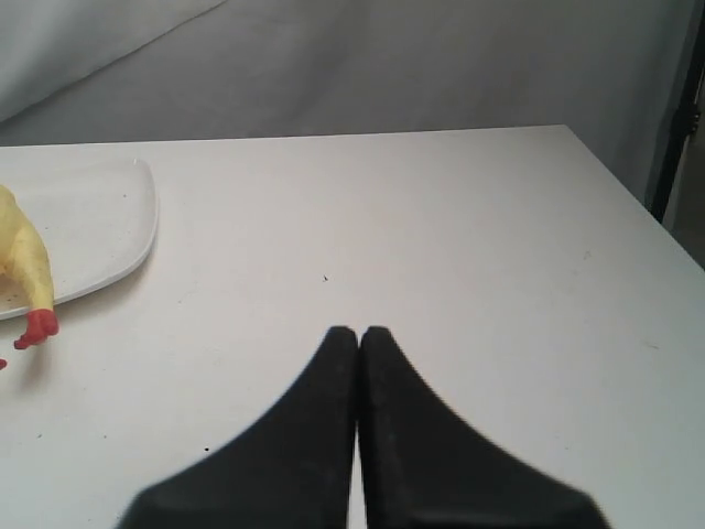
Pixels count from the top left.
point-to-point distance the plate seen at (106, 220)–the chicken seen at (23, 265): 5.1 inches
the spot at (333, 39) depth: 33.2 inches
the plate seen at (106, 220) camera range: 20.1 inches
